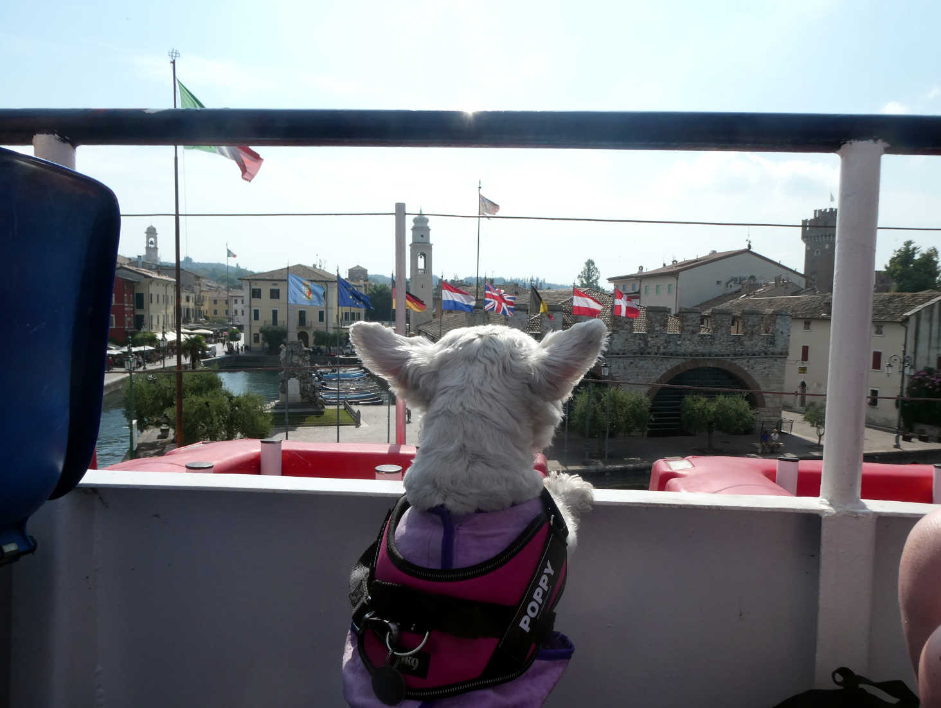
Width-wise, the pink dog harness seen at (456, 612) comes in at 7.3 in.
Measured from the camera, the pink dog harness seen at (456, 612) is 25.9 in away.
